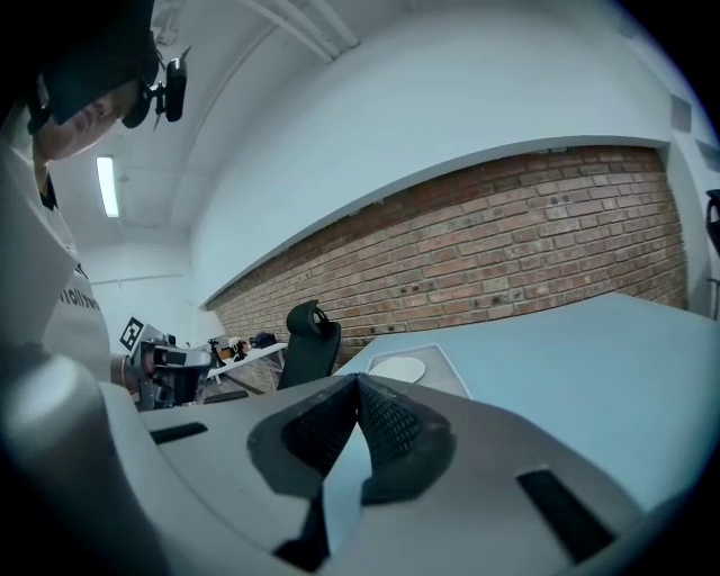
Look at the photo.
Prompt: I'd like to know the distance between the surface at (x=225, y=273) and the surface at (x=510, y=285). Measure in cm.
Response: Around 232.4 cm

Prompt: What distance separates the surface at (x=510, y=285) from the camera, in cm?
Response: Around 57.6 cm

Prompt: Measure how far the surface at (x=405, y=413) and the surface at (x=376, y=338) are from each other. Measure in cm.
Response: Around 82.2 cm

